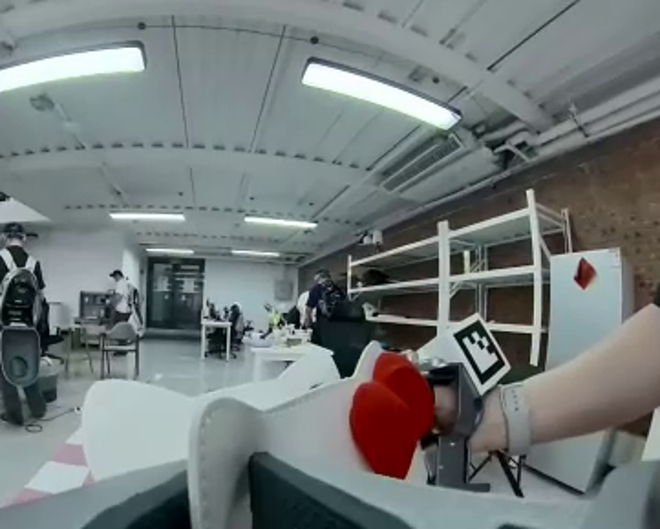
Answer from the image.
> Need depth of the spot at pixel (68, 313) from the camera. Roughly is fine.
3.2 m.
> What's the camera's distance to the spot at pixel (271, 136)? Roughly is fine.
3.1 m.
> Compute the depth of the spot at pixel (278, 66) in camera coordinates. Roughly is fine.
2.1 m.
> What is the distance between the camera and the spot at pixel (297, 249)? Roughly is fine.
5.1 m.
